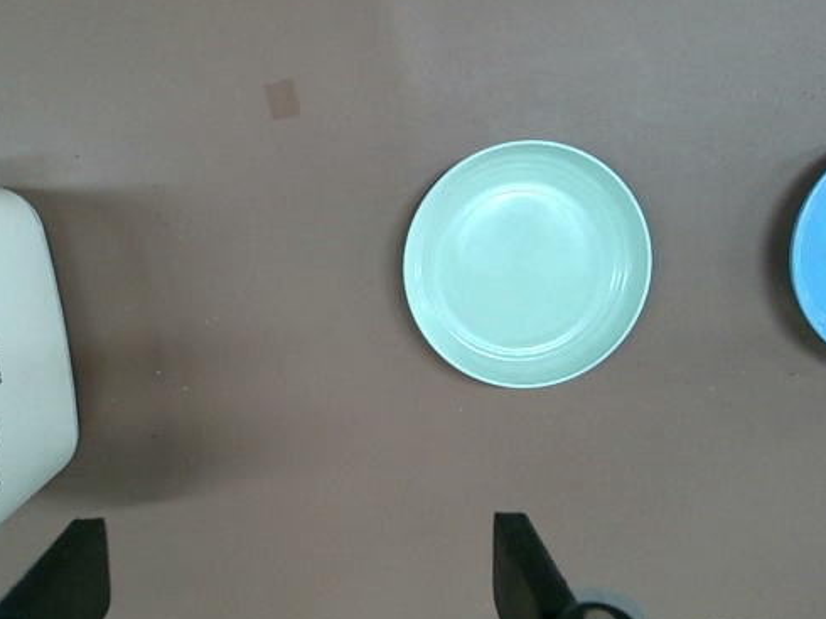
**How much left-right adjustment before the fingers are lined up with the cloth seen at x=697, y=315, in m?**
cloth not visible

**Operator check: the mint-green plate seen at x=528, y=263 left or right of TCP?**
right

